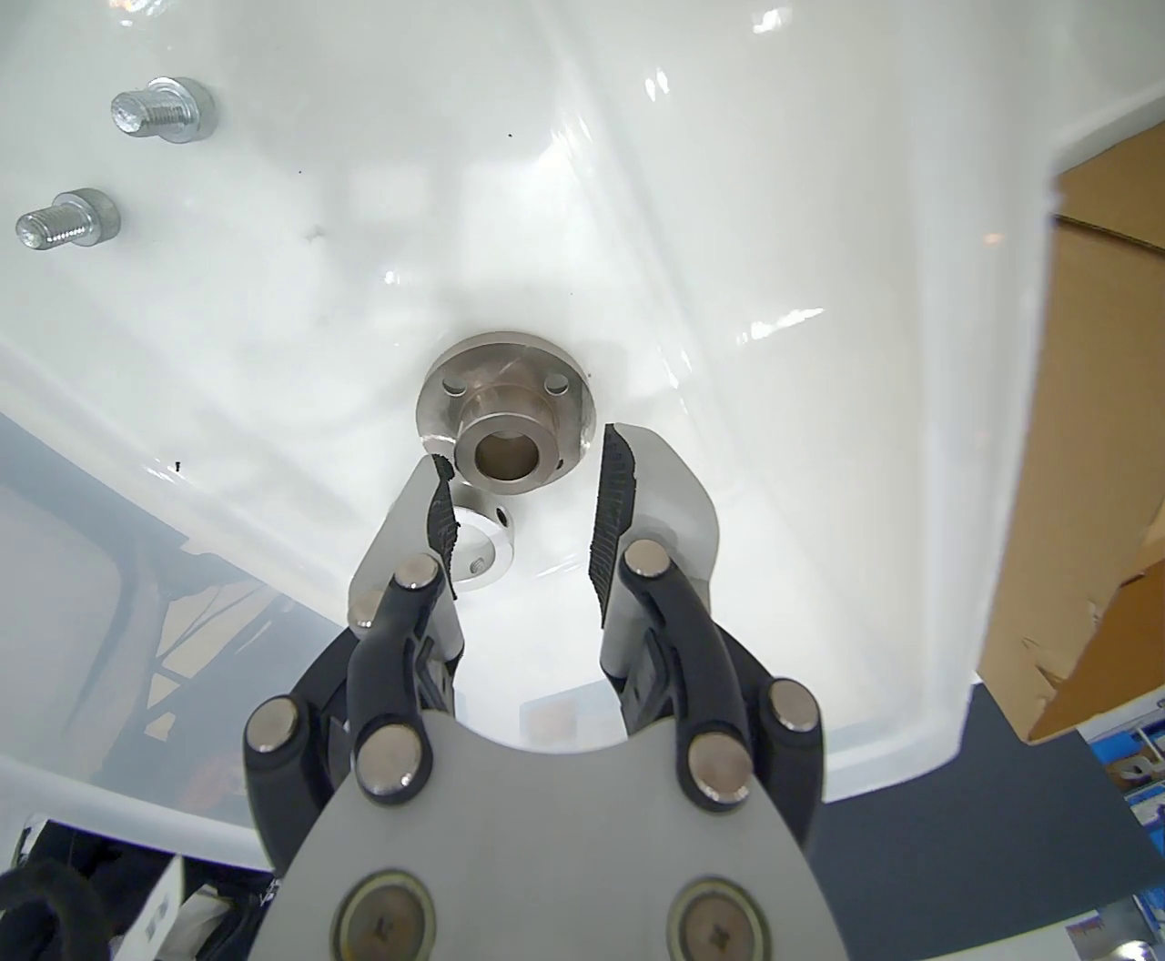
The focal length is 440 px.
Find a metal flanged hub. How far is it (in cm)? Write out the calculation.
Location: (503, 405)
Edge pixels: (439, 357), (576, 464)
Span in pixels = sqrt((576 - 439)**2 + (464 - 357)**2) = 174 px
Real span ~ 5.0 cm
Distance from the camera = focal length * real span / span in pixels = 440 * 5.0 / 174 = 12.6 cm
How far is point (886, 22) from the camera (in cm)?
8.4
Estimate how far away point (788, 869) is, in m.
0.047
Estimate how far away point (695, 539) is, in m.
0.094
